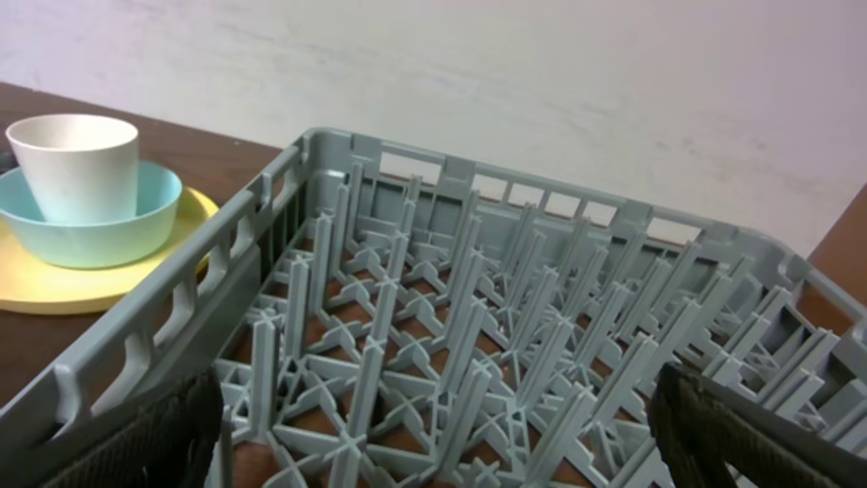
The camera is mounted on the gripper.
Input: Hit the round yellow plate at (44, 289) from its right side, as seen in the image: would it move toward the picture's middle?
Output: No
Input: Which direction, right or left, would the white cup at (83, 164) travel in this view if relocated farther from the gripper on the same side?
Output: Left
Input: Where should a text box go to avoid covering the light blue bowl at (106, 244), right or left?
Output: Right
